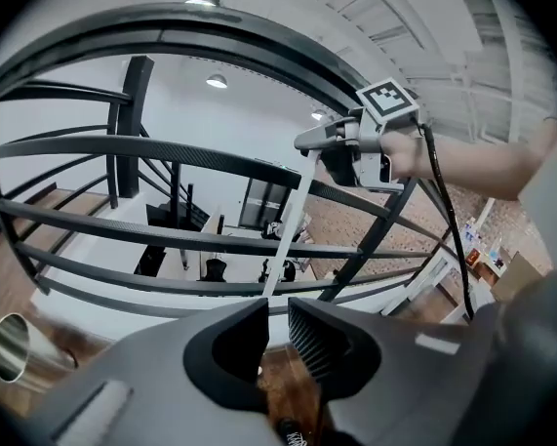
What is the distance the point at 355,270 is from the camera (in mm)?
547

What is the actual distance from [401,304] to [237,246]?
1.82 m

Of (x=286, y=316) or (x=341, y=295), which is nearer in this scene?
(x=286, y=316)

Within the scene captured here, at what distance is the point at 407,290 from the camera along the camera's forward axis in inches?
34.53

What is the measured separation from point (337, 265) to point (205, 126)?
230.75 inches

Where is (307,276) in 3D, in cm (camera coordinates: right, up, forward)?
(67.7, -123.4, 323.1)

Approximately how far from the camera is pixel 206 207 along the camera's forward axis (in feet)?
17.20

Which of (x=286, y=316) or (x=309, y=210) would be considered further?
(x=309, y=210)

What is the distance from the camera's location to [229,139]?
4337 millimetres

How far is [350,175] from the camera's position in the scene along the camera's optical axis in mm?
221

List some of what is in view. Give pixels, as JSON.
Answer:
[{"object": "handle", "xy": [297, 213]}]

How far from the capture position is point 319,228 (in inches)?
203.35

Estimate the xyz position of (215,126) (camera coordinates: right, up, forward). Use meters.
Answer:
(-1.979, 3.071, 3.967)

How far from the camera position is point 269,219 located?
6.85 meters

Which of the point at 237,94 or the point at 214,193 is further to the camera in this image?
the point at 214,193

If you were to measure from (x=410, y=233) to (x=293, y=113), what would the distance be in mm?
5009

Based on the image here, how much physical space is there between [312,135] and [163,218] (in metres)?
3.03

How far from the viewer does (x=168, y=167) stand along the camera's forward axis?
1.90 metres
